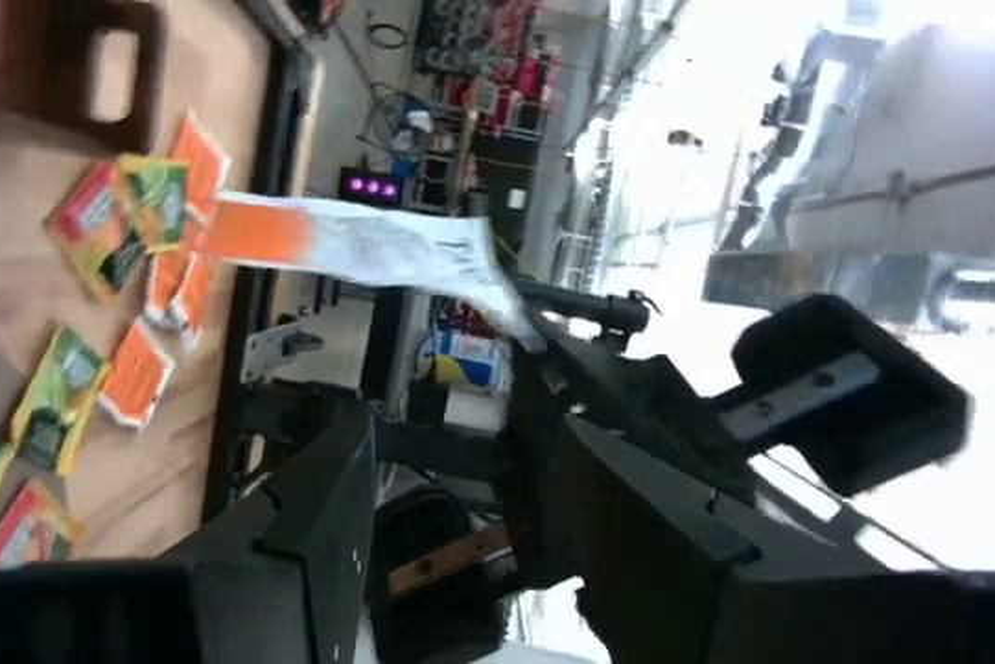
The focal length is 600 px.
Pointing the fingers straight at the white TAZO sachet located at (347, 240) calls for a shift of 27mm left and 30mm up.
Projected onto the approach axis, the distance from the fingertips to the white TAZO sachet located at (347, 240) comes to 37mm.
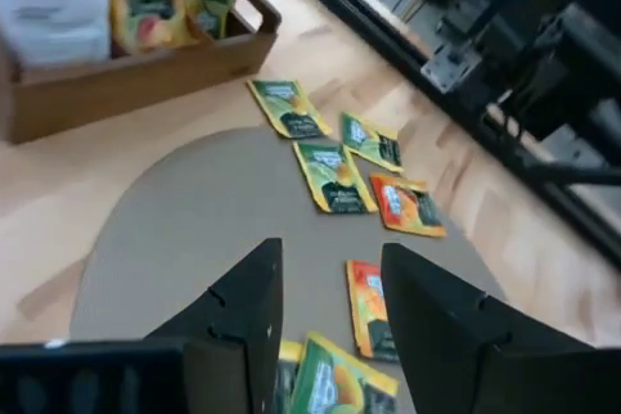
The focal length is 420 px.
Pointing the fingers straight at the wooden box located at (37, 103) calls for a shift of 164mm left and 18mm up.
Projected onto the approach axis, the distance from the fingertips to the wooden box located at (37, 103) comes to 146mm.
